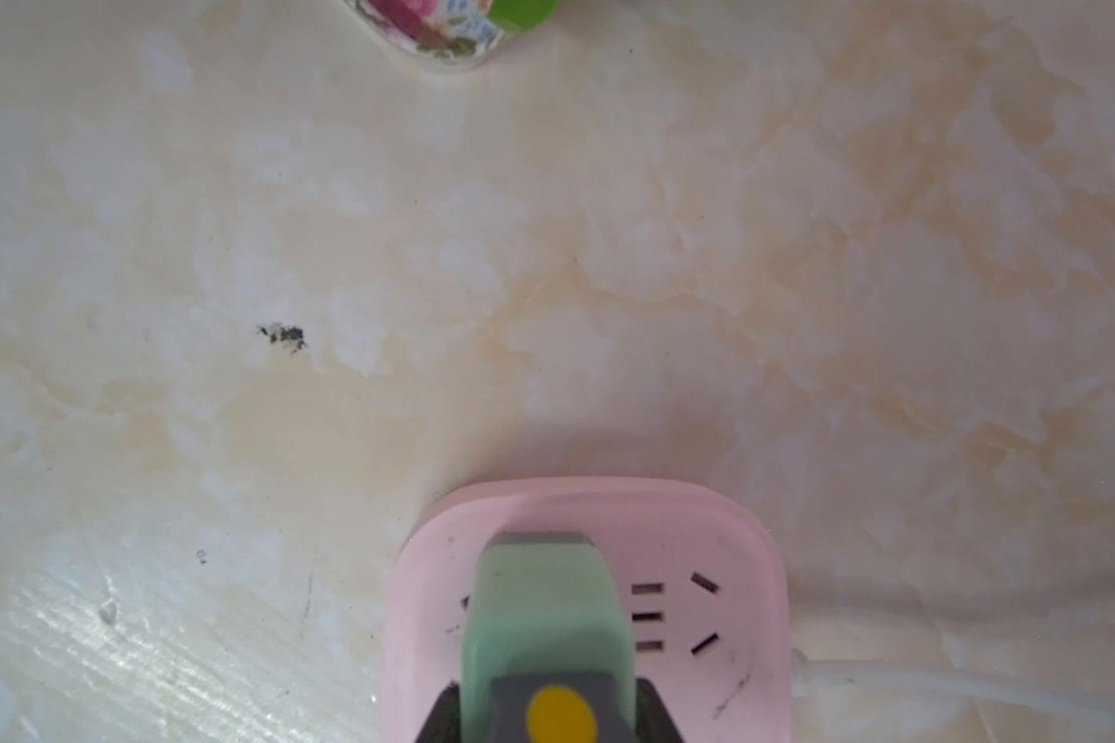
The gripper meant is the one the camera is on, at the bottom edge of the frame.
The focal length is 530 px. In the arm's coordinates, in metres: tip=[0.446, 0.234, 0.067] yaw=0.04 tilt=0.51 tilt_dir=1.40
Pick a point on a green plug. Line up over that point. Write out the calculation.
Green plug: pixel (549, 621)
Going straight down, the gripper lands at: (552, 718)
Offset right in the picture ≈ -0.002 m
Offset up in the picture ≈ 0.021 m
Picture right, in the arm's axes = (cos(yaw), sin(yaw)) = (cos(0.04), sin(0.04)) = (0.999, 0.040)
Picture up, in the arm's axes = (-sin(yaw), cos(yaw)) = (-0.040, 0.999)
Move = offset right × picture right + offset up × picture up = -0.002 × (0.999, 0.040) + 0.021 × (-0.040, 0.999) = (-0.003, 0.021) m
New position = tip + move = (0.446, 0.234) + (-0.003, 0.021) = (0.443, 0.255) m
Length of the move = √((-0.003)² + 0.021²) = 0.021 m
Lined up before the move (within 0.02 m)? 0.021 ≥ 0.02, so no
